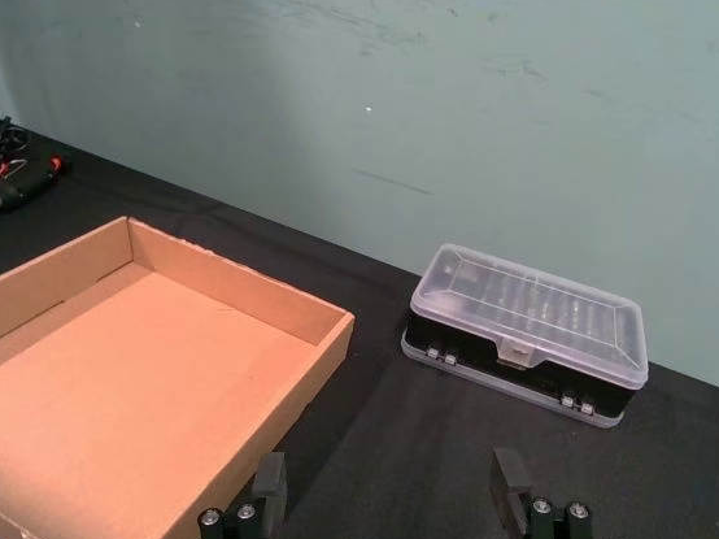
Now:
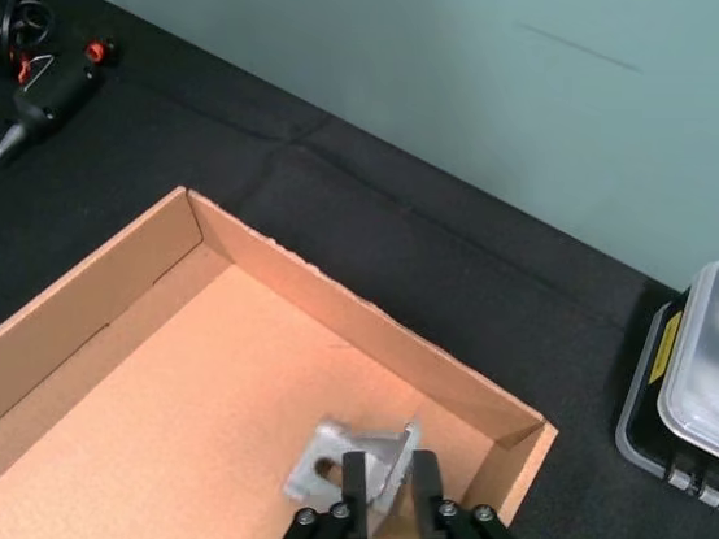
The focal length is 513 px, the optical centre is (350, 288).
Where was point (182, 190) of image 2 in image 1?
[124, 218]
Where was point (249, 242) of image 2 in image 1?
[168, 247]
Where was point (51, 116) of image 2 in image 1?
[22, 195]
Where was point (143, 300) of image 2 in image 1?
[89, 289]
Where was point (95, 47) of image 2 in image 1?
[55, 160]
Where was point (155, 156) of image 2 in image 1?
[97, 220]
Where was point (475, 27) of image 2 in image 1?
[326, 174]
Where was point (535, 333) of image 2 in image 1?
[353, 303]
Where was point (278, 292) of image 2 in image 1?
[185, 284]
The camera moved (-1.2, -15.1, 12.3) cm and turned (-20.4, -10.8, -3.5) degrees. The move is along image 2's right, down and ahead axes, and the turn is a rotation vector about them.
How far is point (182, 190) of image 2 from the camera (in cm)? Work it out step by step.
In image 1: (124, 218)
Lens distortion: small
With the camera's turn undone = (124, 218) rotated by (20.4, 10.8, 3.5) degrees = (223, 13)
Disparity in y = 13 − 190 = -177 px
Pixels from centre = 13 − 288 = -275 px
Depth = (focal length × move down − pixels from centre × move ahead) ÷ disparity = (513 × (-15.1) − (-275) × 12.3) ÷ (-177) = (-7746.3 − (-3382.5)) ÷ (-177) = -4363.8 ÷ (-177) = 24.7 cm
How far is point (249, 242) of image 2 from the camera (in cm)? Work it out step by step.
In image 1: (168, 247)
Lens distortion: small
With the camera's turn undone = (168, 247) rotated by (20.4, 10.8, 3.5) degrees = (268, 47)
Disparity in y = 47 − 242 = -195 px
Pixels from centre = 47 − 288 = -241 px
Depth = (focal length × move down − pixels from centre × move ahead) ÷ disparity = (513 × (-15.1) − (-241) × 12.3) ÷ (-195) = (-7746.3 − (-2964.3)) ÷ (-195) = -4782 ÷ (-195) = 24.5 cm
